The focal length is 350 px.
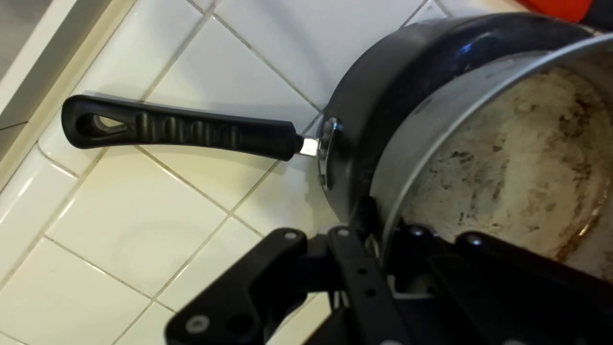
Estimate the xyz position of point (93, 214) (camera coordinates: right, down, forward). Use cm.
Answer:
(-17.2, 3.2, 28.2)

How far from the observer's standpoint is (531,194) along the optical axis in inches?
7.74

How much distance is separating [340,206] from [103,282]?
0.230 meters

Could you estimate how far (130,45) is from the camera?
0.240m

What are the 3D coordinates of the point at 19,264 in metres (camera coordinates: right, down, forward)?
(-0.241, 0.075, 0.293)

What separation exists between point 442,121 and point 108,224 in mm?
269

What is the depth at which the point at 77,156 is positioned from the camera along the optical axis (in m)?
0.264

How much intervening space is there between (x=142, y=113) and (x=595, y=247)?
287 mm

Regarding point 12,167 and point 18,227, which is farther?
point 12,167

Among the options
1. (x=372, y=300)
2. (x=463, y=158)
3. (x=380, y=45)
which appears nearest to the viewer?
(x=372, y=300)

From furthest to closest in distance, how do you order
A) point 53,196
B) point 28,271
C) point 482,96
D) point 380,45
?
1. point 28,271
2. point 53,196
3. point 380,45
4. point 482,96

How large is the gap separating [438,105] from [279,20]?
14.3 centimetres

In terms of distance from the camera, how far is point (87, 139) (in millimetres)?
238

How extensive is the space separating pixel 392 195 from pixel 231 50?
0.169 meters

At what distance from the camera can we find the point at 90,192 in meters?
0.275

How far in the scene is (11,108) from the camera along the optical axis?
30.9 centimetres

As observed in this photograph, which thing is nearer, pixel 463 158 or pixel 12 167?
pixel 463 158

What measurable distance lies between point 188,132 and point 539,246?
23.1 cm

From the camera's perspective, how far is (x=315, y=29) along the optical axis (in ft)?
0.813

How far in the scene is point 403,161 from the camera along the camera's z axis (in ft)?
0.474

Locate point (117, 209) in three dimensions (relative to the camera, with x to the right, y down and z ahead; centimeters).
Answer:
(-15.4, 2.7, 28.2)

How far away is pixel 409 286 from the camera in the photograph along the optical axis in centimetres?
12.9
